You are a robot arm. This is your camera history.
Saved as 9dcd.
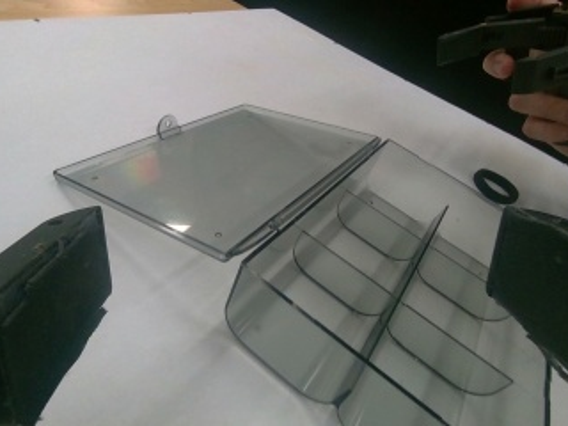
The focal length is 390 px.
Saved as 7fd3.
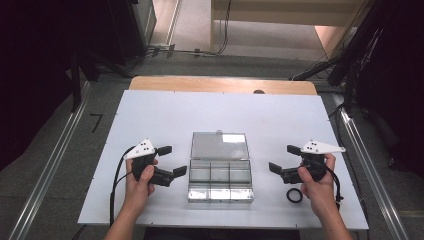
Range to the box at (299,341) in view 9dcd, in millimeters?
approximately 152 millimeters
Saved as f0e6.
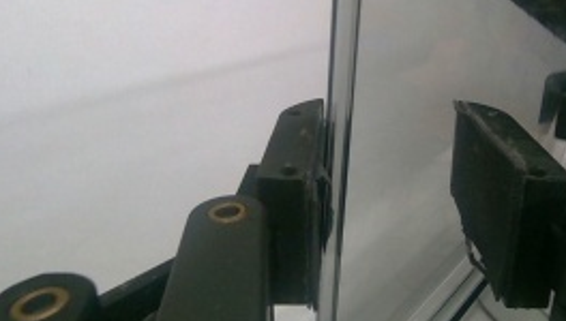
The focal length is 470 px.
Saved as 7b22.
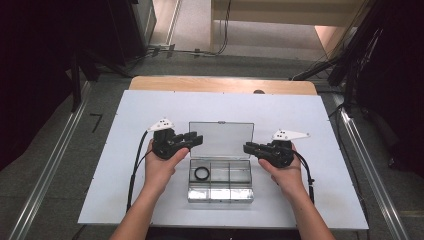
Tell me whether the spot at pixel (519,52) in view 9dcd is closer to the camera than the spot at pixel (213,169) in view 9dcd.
no
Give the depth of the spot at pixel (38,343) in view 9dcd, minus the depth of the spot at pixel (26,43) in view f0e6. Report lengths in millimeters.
-171 millimeters
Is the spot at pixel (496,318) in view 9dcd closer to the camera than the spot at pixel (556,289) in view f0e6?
no
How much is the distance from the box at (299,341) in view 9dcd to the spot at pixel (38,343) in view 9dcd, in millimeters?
approximately 106 millimeters
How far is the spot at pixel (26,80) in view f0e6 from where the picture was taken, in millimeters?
approximately 219 millimeters
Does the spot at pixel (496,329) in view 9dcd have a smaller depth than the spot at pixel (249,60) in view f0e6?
yes
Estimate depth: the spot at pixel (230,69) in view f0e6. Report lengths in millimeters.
approximately 268 millimeters
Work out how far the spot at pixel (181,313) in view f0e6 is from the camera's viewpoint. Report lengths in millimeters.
approximately 56 millimeters
